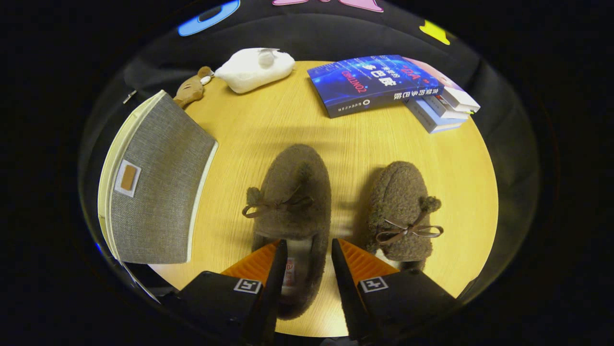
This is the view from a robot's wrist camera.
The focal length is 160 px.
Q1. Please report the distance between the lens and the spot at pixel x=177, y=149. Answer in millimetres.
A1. 167

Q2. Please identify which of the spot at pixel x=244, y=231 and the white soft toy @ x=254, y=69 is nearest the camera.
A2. spot at pixel x=244, y=231

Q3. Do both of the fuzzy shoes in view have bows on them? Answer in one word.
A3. Yes

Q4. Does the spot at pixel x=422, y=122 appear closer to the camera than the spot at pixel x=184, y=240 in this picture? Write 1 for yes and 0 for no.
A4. 0

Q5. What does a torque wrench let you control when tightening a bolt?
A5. How much twisting force is applied

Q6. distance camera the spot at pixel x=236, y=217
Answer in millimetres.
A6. 219

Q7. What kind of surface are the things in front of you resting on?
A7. A light wood-grain tabletop

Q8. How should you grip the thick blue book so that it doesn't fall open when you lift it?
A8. Firmly across its spine and covers

